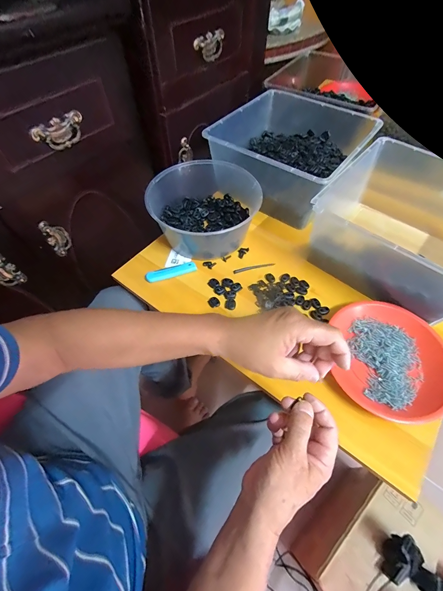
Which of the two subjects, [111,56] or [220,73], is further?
[220,73]

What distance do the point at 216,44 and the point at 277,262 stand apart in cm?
46.9

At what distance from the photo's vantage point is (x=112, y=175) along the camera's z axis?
0.587 meters

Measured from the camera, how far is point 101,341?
323 millimetres

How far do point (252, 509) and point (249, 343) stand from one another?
0.160 meters

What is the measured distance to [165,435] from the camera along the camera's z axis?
566 mm

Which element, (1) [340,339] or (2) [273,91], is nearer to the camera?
(1) [340,339]

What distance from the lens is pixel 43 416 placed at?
1.469ft

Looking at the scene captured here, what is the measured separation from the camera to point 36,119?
0.417 meters

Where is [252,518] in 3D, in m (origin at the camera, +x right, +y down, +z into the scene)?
(0.030, 0.215, 0.261)

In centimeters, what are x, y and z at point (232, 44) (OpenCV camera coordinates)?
(2.4, -54.6, 58.9)

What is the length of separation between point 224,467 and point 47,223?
21.31 inches

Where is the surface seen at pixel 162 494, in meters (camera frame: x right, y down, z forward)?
(-0.090, 0.302, 0.411)

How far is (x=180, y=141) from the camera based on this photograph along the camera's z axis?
0.624 m

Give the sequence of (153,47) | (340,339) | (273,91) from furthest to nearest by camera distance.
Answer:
(273,91) → (153,47) → (340,339)

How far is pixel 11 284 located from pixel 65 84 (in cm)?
36.5

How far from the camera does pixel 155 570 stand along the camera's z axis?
353mm

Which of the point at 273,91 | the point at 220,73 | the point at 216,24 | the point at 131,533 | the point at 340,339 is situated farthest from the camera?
the point at 273,91

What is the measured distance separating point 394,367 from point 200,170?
0.539 m

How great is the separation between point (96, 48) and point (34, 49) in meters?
0.098

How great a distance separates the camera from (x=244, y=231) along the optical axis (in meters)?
0.564

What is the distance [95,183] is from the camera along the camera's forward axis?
56.0 cm
